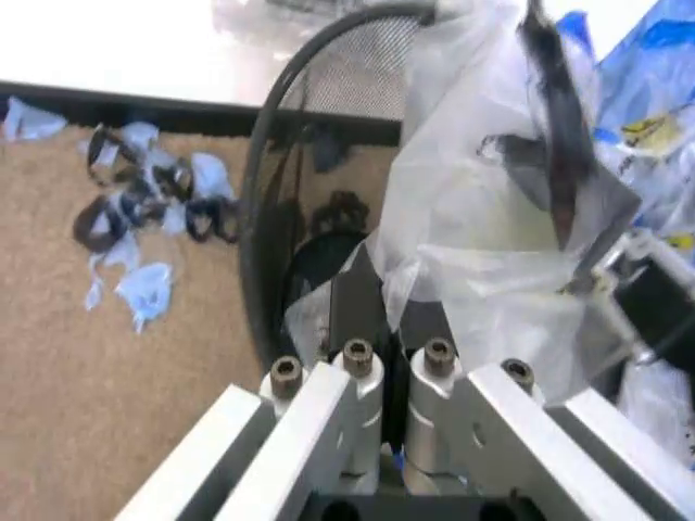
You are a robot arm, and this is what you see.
1. How far are the spot at <55, 415> and the spot at <664, 70> from each other, in inches? Tell me briefly.
Close to 43.0 inches.
2. How far into the scene is the spot at <127, 340>, counting from the camera, in inches? Tell me briefly.
Roughly 16.9 inches.
3. distance camera the spot at <191, 249>
Use inches. Answer in a sentence.
Its depth is about 19.1 inches.
4. Estimate how far from the lens the spot at <19, 371> is. Use inches. Answer in a sentence.
Its depth is about 15.1 inches.
5. Estimate how far the spot at <127, 340> lies from the spot at <191, 249> in the physical scene. Use inches. Tell me briefly.
~4.6 inches
6. depth check: the spot at <186, 274> vs the spot at <664, 70>, which is farther
Answer in a sentence.
That's the spot at <664, 70>.
7. Of the two, the spot at <55, 415> and the spot at <207, 162>, which is closest to the camera? Answer in a sentence.
The spot at <55, 415> is closer.
8. What's the 3D distance the spot at <207, 162> to the spot at <19, 371>, in inches? Tell me briefly.
Roughly 11.3 inches.
